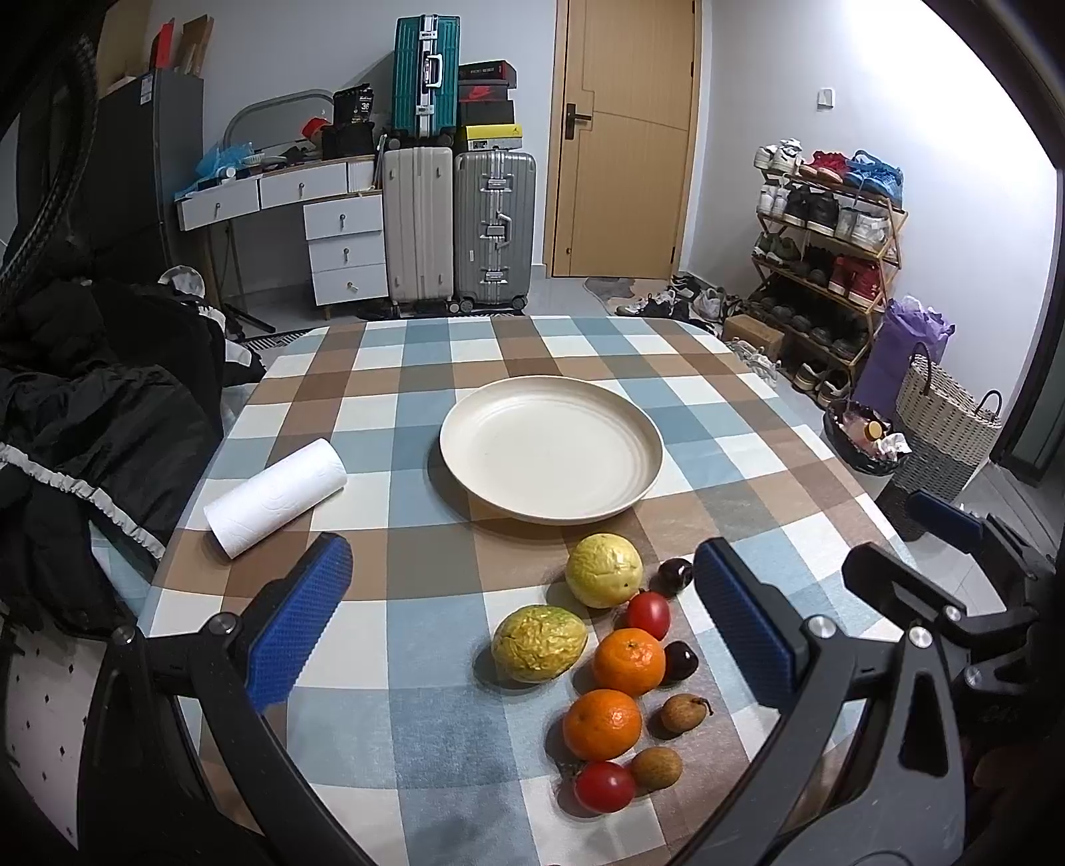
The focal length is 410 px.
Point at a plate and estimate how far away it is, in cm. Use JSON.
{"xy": [549, 449], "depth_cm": 42.0}
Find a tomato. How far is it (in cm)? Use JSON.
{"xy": [649, 609], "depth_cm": 24.8}
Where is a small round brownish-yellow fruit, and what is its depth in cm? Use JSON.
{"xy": [682, 714], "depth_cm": 18.6}
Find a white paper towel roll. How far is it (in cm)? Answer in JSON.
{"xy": [297, 482], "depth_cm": 31.5}
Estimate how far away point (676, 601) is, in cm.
27.9
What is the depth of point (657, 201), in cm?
248.6
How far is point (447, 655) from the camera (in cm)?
24.2
